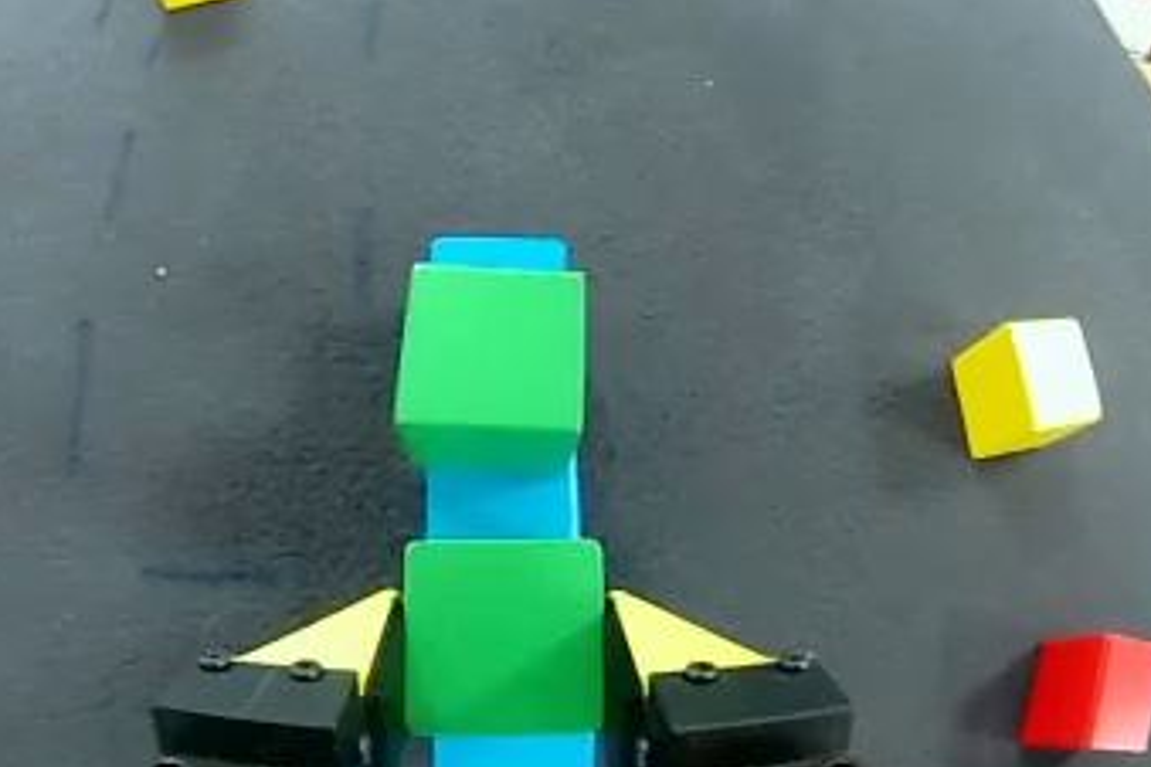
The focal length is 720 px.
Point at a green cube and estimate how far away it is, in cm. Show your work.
Location: (494, 341)
Edge pixels: (403, 365), (586, 372)
Span in pixels = √((586 − 403)² + (372 − 365)²) = 183 px
True span ≈ 3.0 cm
Depth = focal length × true span ÷ span in pixels = 720 × 3.0 ÷ 183 = 11.8 cm
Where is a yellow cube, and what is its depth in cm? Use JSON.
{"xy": [1023, 381], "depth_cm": 14.7}
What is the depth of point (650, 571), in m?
0.160
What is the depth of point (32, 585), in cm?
15.3
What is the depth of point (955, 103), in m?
0.223
